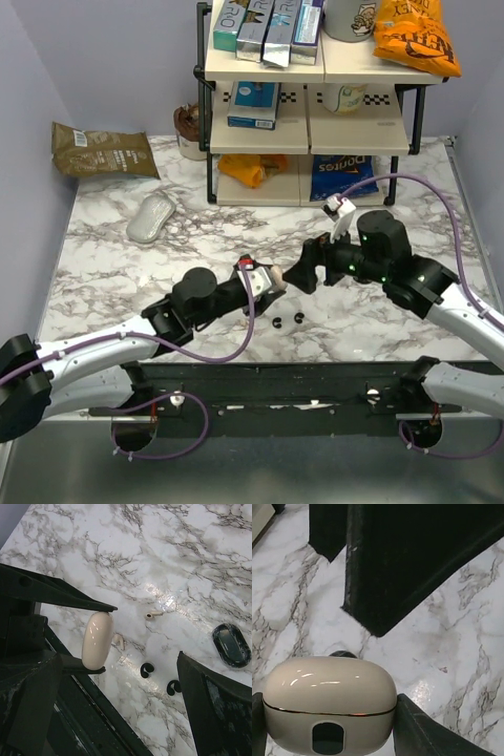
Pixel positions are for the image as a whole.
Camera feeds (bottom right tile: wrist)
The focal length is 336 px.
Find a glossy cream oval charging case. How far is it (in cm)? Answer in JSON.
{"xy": [329, 687], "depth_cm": 12.3}
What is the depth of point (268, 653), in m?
0.395
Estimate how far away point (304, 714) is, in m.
0.124
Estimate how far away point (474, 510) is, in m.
0.080
